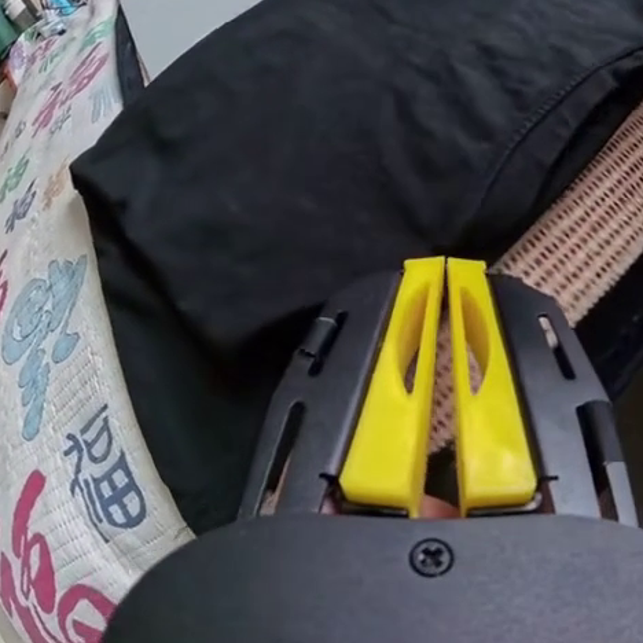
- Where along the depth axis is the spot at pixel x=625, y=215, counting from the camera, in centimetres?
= 19.2
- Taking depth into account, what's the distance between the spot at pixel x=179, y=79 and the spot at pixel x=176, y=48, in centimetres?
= 15.9
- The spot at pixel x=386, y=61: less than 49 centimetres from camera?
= Yep
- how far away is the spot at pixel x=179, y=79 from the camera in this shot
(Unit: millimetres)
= 385
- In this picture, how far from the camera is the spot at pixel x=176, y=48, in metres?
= 0.475
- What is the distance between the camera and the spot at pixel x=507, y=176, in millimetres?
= 208
